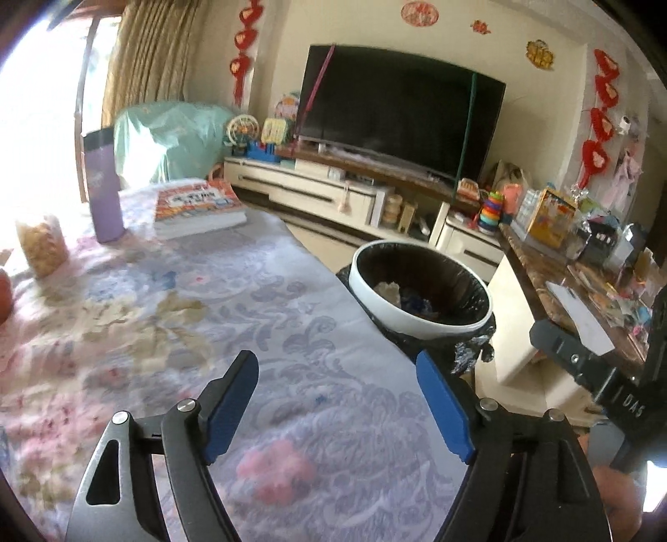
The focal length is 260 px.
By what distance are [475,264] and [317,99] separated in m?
1.324

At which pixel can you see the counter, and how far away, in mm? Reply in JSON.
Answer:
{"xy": [209, 334], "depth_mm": 212}

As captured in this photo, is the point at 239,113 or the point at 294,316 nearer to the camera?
the point at 294,316

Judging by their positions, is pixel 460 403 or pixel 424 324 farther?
pixel 424 324

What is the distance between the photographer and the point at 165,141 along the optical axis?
1.107 metres

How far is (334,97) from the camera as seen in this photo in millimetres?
1239

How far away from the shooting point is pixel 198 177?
1.351 metres

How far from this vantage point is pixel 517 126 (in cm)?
109.6

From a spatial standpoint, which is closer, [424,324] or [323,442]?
[323,442]

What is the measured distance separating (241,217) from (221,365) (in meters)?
0.268

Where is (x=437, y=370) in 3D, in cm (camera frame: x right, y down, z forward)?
(3.8, 3.2, 9.4)

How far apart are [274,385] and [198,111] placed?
76.31 inches

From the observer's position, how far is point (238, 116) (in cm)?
136.8

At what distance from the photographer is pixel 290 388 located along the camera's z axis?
19.1cm

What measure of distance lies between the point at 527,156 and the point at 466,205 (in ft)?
2.172

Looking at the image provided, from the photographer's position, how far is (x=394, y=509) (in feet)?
0.404

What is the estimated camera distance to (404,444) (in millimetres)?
166

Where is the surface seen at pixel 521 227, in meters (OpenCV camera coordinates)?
(0.773, -0.258, 0.888)
